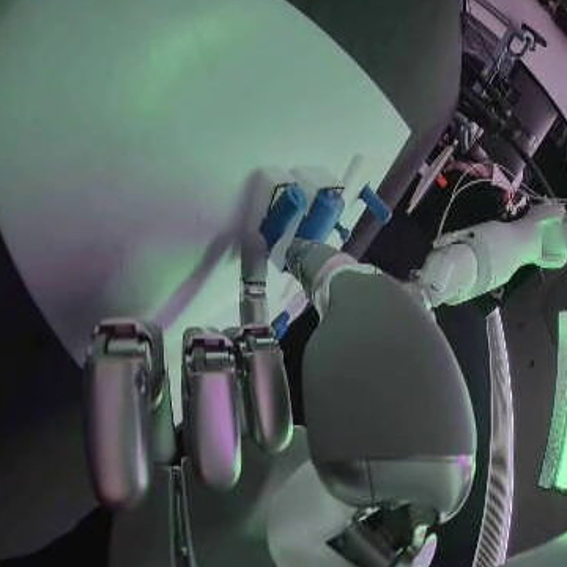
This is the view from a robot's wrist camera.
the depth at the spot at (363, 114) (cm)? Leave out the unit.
13.9
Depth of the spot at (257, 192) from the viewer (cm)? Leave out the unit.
11.7
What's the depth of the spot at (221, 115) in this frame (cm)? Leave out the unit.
7.1
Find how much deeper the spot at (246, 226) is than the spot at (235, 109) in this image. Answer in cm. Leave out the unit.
5.5
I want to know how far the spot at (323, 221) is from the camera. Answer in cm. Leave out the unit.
13.9
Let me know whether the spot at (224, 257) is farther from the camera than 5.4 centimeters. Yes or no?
Yes
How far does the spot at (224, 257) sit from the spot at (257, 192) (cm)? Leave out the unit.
3.9
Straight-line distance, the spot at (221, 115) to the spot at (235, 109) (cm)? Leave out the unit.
0.6
